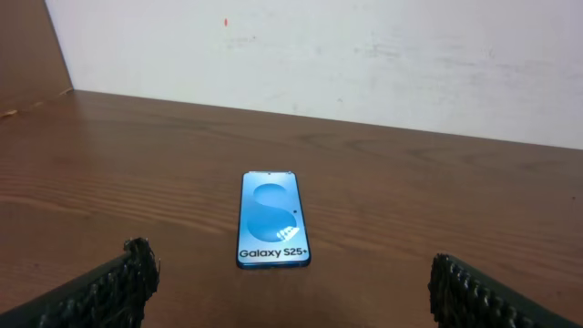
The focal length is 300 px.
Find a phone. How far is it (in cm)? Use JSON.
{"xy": [271, 240], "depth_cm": 31.0}
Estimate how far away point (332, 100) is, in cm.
60.8
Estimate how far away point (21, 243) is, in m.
0.29
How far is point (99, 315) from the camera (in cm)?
7.6
